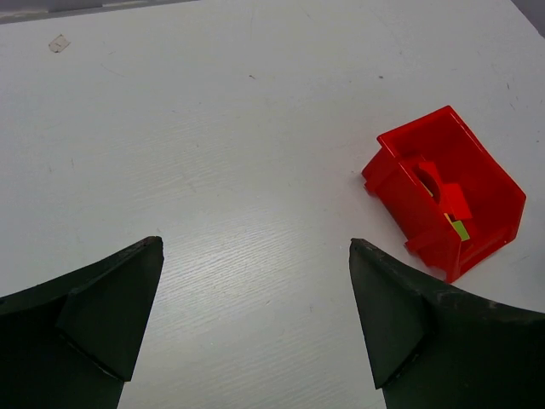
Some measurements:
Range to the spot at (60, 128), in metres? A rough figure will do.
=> 0.40 metres
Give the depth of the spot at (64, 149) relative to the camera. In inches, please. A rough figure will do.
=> 16 inches
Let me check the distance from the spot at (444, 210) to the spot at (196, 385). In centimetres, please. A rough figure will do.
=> 35 centimetres
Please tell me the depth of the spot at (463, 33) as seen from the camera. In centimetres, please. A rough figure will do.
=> 60 centimetres
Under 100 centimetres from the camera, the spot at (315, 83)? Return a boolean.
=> True
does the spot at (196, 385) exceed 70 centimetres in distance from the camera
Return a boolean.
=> False
